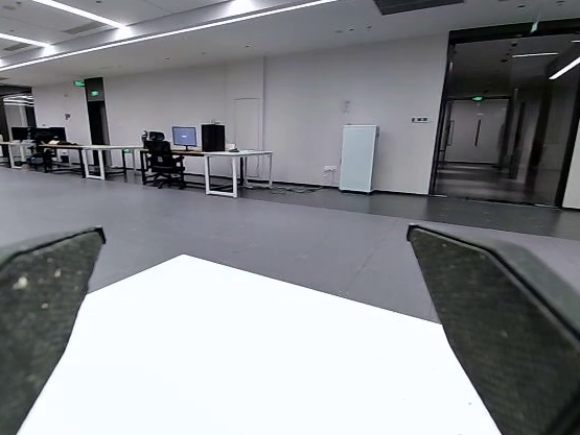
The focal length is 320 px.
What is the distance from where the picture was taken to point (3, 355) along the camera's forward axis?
58 mm

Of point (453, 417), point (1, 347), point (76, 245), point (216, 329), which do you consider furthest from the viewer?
point (216, 329)

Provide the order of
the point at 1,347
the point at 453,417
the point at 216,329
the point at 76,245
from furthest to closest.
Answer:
the point at 216,329 → the point at 453,417 → the point at 76,245 → the point at 1,347

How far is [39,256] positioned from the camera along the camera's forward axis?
0.066m

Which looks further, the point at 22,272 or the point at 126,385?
the point at 126,385

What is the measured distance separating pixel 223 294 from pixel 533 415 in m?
0.449

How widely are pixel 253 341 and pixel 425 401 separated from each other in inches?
7.39

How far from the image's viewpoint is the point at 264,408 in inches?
11.15

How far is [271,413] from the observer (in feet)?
0.914

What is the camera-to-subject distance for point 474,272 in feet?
0.241

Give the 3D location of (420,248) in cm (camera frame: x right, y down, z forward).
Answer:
(3.7, 0.9, 9.3)

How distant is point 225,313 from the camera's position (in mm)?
433

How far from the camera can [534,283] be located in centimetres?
6.4

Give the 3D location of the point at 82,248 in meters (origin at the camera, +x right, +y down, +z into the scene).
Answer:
(-0.057, 0.009, 0.083)

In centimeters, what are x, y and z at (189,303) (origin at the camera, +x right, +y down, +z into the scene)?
(-14.7, 12.5, 45.2)

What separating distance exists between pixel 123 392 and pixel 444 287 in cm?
32.1

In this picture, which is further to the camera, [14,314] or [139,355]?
[139,355]

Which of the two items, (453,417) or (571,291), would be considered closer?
(571,291)

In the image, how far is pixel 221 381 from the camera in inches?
12.24

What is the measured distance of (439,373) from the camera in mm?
337

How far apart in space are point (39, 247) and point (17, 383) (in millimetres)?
29

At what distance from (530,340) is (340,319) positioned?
14.80 inches
